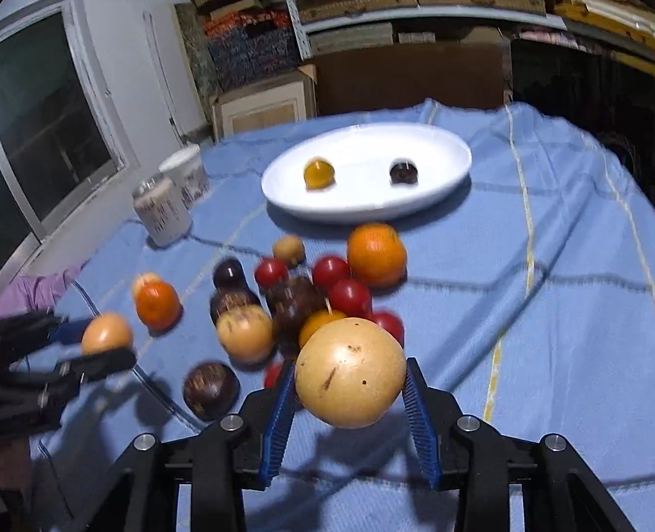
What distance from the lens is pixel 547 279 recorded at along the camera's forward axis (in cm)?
19.5

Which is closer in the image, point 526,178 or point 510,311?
point 510,311

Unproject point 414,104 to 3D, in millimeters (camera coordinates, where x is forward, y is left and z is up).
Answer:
(1145, -362, 714)

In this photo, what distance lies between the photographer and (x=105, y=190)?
3.677 ft

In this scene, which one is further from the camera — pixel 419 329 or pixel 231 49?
pixel 231 49

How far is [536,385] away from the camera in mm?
141

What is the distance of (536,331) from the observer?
168 millimetres

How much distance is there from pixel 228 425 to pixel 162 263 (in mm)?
345

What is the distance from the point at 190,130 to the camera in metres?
1.455

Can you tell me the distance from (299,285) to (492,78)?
4.121ft

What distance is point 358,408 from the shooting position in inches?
3.69

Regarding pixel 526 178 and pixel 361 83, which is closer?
pixel 526 178

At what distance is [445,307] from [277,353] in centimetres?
12.7

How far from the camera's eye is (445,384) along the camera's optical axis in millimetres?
153

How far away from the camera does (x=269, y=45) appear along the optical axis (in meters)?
1.258

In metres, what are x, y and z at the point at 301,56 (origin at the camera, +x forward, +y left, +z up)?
(1.206, 0.145, 1.019)

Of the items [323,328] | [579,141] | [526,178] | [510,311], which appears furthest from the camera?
[579,141]

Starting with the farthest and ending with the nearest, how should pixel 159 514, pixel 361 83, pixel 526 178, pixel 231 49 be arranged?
pixel 231 49 → pixel 361 83 → pixel 526 178 → pixel 159 514

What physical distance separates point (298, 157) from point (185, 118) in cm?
140.6

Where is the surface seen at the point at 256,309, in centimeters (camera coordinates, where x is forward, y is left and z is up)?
(20.3, 4.9, -3.0)

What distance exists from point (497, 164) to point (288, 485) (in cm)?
41.9

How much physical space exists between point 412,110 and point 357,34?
34.26 inches

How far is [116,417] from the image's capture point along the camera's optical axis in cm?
19.6
